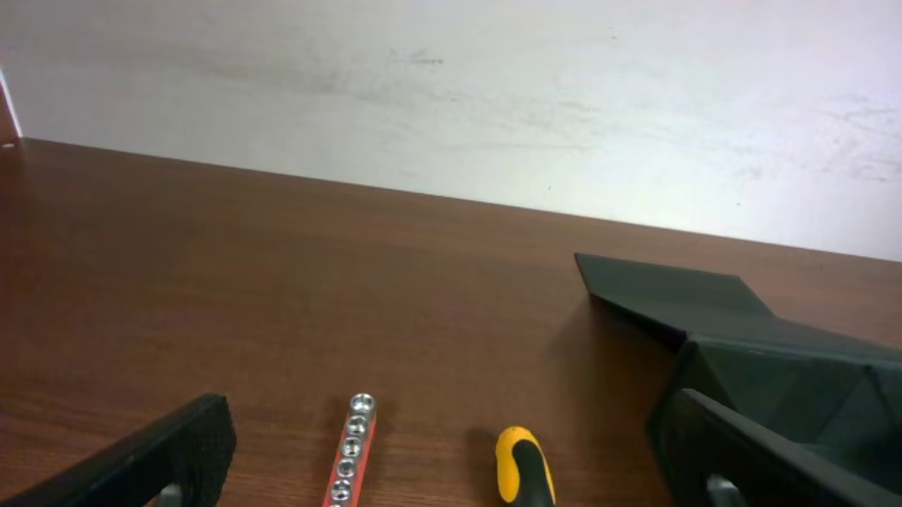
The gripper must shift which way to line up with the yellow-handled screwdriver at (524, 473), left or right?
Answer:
right
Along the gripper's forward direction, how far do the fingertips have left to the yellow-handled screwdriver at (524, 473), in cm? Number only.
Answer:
9.6
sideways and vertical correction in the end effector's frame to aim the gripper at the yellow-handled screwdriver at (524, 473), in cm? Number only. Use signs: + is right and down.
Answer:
[3.9, 14.0]
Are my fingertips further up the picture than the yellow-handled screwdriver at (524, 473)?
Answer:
yes
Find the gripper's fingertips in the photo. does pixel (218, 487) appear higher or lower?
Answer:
lower
